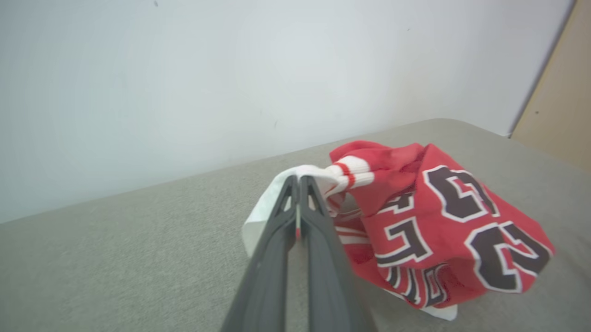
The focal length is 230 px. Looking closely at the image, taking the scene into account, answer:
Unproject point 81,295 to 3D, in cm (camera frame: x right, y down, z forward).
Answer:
(-19.5, 11.1, 19.3)

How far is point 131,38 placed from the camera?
36.2 centimetres

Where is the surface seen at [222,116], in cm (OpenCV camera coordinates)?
(-15.7, -13.0, 48.9)

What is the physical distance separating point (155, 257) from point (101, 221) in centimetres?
11.8

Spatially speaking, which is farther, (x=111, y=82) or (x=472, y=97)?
(x=472, y=97)

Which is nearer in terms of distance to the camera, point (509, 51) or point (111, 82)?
point (111, 82)

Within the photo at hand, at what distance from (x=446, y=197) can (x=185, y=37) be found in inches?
18.49

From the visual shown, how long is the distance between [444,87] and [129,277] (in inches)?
36.36

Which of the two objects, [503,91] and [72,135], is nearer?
[72,135]

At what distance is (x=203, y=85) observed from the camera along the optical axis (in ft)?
1.455

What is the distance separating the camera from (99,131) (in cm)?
40.7

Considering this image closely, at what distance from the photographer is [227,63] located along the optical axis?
44.0 cm

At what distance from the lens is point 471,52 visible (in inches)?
27.20

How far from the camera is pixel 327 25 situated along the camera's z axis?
482mm

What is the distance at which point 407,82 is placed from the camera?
65.0cm

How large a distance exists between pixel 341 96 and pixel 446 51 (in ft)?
1.257

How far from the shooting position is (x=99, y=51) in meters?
0.353
